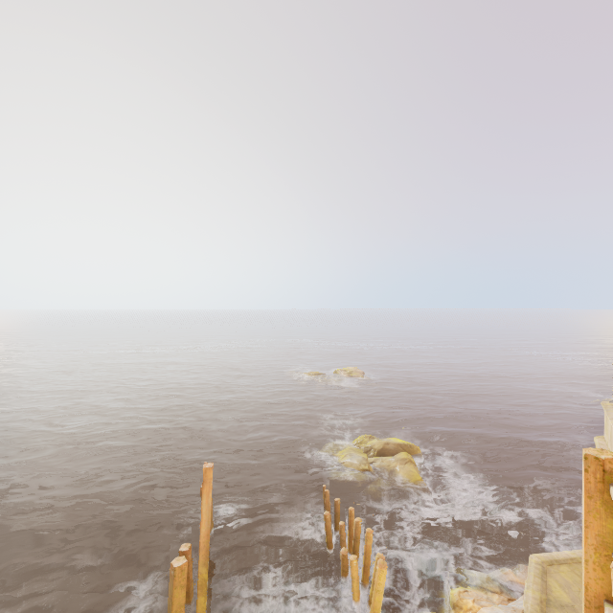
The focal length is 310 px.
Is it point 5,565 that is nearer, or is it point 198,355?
point 5,565

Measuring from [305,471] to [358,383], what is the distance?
2314cm

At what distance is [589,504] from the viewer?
19.1ft

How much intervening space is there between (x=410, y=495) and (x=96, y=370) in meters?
56.8

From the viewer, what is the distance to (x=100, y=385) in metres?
43.8

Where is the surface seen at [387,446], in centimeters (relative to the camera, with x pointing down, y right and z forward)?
(988, 570, 2158)

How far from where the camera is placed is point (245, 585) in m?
12.4

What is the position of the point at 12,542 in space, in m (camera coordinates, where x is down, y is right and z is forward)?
(11.28, -14.02, 14.64)

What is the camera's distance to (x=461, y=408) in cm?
3388

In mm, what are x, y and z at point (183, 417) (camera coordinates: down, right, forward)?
(11279, -12549, 31250)

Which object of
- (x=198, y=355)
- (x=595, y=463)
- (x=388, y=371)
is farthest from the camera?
(x=198, y=355)

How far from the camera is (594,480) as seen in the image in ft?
19.0

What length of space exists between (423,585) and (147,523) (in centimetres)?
1345

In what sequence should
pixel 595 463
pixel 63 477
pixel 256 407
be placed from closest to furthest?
pixel 595 463 → pixel 63 477 → pixel 256 407

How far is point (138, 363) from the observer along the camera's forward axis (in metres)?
60.7

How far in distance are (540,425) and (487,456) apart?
10409 mm

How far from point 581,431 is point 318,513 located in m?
26.6

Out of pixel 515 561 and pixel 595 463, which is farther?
pixel 515 561

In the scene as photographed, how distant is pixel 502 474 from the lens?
20562 millimetres

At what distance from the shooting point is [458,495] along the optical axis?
18.3 metres

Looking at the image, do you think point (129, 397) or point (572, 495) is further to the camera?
point (129, 397)

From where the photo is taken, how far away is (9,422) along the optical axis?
1169 inches

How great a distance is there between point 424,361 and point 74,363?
70228 mm
